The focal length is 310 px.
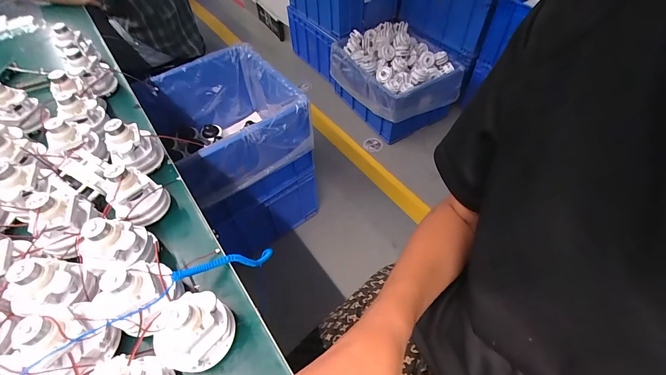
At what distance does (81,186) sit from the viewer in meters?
0.42

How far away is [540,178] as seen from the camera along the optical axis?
246 millimetres

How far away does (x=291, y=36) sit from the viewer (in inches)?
98.24

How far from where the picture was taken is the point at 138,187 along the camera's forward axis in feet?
1.31

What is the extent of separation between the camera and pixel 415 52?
1579mm

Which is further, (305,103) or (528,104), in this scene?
(305,103)

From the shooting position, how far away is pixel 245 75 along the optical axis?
1.14 m

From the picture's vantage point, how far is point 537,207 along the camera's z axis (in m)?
0.25

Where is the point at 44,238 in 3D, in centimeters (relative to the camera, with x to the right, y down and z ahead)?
(-34.6, 6.1, 37.5)

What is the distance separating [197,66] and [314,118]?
2.139ft

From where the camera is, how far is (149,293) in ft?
1.04

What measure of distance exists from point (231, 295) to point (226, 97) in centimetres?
94.1

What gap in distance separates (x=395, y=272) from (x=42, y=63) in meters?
0.81

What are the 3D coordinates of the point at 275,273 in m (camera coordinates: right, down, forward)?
(-0.277, 0.417, 1.512)

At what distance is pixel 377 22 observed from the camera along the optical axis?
1.83 metres

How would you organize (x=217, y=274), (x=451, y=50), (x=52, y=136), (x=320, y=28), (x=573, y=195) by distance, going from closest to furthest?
(x=573, y=195) < (x=217, y=274) < (x=52, y=136) < (x=451, y=50) < (x=320, y=28)

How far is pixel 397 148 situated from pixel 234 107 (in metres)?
0.83

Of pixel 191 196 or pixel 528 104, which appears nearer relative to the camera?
pixel 528 104

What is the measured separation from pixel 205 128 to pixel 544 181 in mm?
1050

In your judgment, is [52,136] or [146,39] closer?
[52,136]

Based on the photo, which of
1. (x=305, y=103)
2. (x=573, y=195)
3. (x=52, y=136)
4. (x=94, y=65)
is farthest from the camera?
(x=305, y=103)

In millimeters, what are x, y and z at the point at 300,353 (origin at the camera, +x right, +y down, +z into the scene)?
(-53, 271, 511)

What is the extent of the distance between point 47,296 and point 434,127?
1.66m
